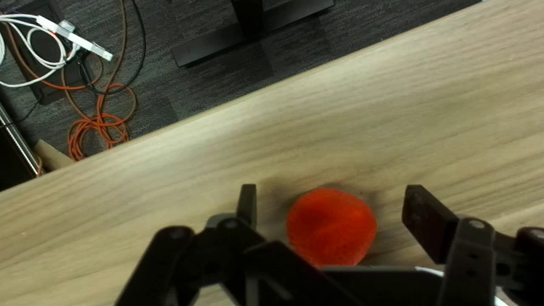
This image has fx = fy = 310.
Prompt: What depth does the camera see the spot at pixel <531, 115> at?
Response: Maybe 18.1 cm.

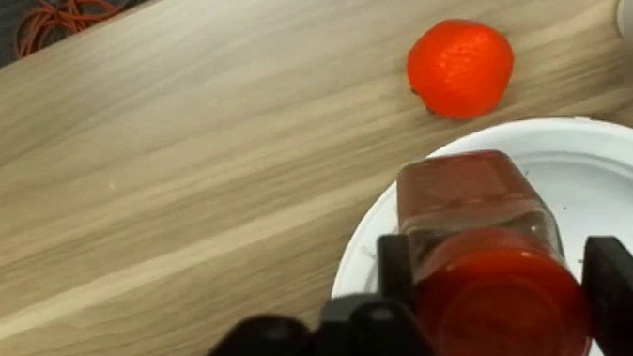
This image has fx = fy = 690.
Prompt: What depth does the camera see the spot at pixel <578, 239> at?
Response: Maybe 33.8 cm.

